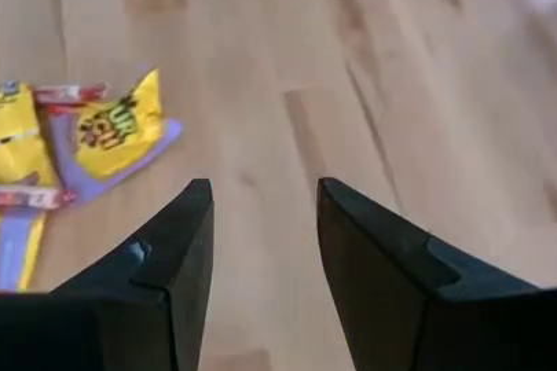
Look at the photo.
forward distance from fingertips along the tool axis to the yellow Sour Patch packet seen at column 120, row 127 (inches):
5
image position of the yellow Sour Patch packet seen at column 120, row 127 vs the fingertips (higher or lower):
higher
